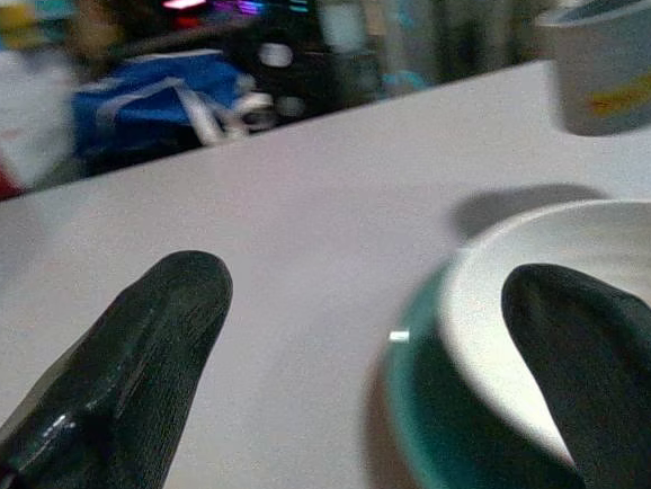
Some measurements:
The point at (371, 364) has a depth from the camera of 0.26 m.
The z-distance from the camera to the point at (363, 428) is 0.23 m.
In camera coordinates, the point at (635, 8) has a depth of 0.26 m.
